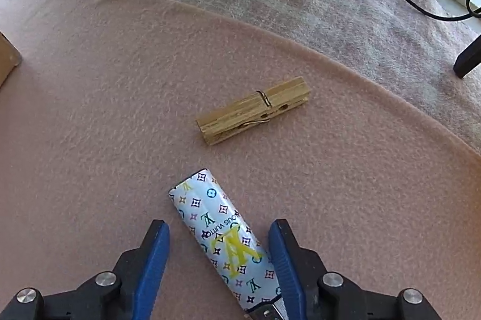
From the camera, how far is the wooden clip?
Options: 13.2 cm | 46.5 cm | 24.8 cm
13.2 cm
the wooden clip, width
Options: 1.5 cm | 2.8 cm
1.5 cm
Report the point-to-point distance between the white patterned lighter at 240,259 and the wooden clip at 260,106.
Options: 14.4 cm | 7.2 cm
7.2 cm
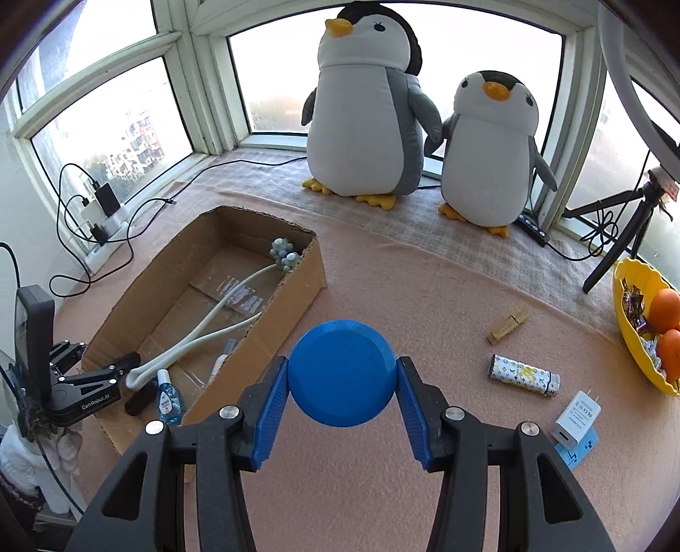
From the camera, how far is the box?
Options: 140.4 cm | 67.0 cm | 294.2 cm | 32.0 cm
32.0 cm
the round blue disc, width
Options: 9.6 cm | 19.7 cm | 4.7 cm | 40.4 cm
4.7 cm
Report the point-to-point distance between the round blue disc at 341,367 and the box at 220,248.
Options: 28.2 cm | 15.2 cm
28.2 cm
